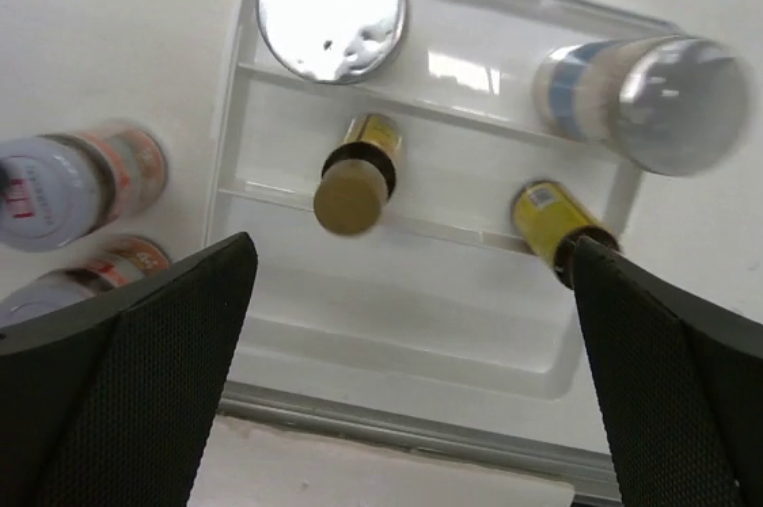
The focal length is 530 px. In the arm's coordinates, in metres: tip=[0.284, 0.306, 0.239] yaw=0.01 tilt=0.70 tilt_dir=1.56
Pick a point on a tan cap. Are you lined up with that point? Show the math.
Tan cap: at (350, 194)
Spot straight below the gripper: (421, 152)
Offset right in the image ≈ -0.026 m
Offset up in the image ≈ 0.002 m
Image right, in the arm's axes = (cos(yaw), sin(yaw)) = (cos(0.01), sin(0.01)) = (1.000, 0.010)
Image up, in the arm's axes = (-sin(yaw), cos(yaw)) = (-0.010, 1.000)
Move = offset right × image right + offset up × image up = -0.026 × (1.000, 0.010) + 0.002 × (-0.010, 1.000) = (-0.026, 0.002) m
Target = tip + move = (0.284, 0.306) + (-0.026, 0.002) = (0.258, 0.308) m
Distance to move = √((-0.026)² + 0.002²) = 0.026 m
Lined up (within 0.02 m)? 0.026 ≥ 0.02, so no
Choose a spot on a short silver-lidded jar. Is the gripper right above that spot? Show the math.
Short silver-lidded jar: at (333, 4)
Spot straight below the gripper: (421, 152)
Offset right in the image ≈ -0.031 m
Offset up in the image ≈ 0.075 m
Image right, in the arm's axes = (cos(yaw), sin(yaw)) = (cos(0.01), sin(0.01)) = (1.000, 0.010)
Image up, in the arm's axes = (-sin(yaw), cos(yaw)) = (-0.010, 1.000)
Move = offset right × image right + offset up × image up = -0.031 × (1.000, 0.010) + 0.075 × (-0.010, 1.000) = (-0.032, 0.075) m
Target = tip + move = (0.284, 0.306) + (-0.032, 0.075) = (0.252, 0.381) m
Distance to move = √((-0.032)² + 0.075²) = 0.082 m
Lined up (within 0.02 m)? 0.082 ≥ 0.02, so no
